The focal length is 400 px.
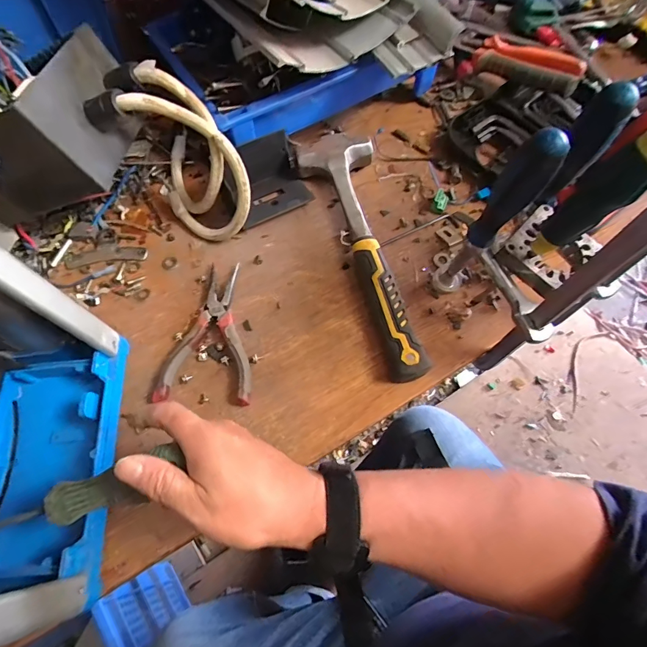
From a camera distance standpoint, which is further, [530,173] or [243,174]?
[243,174]

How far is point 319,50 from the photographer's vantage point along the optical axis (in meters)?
0.428

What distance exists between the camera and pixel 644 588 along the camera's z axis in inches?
8.64

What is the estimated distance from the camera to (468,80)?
21.99 inches

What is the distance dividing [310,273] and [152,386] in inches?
7.79

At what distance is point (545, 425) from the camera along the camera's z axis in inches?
38.65

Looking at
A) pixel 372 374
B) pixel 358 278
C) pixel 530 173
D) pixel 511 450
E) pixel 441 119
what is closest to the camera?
pixel 530 173

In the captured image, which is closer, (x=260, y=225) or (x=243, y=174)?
(x=243, y=174)

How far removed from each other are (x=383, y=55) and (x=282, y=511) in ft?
1.420

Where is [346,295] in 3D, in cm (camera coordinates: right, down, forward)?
(2.4, -3.0, 42.7)

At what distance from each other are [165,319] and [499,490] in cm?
33.7

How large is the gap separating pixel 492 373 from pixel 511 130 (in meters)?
0.699

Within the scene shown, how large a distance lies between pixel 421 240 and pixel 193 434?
319 mm

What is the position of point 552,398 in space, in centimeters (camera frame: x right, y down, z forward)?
(57.2, 18.7, 100.6)

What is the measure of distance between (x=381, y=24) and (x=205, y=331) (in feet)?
1.199

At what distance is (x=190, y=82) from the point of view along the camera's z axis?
440mm

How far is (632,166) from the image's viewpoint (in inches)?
10.26

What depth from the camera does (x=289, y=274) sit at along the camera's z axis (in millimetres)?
445

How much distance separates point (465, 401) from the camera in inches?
40.25

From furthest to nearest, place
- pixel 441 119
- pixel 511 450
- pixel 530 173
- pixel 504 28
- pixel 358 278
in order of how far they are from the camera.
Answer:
1. pixel 511 450
2. pixel 504 28
3. pixel 441 119
4. pixel 358 278
5. pixel 530 173

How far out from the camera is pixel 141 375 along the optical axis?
0.389 metres

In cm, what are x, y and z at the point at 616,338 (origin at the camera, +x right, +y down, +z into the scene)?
(76.3, 3.9, 104.8)

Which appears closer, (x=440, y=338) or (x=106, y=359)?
(x=106, y=359)
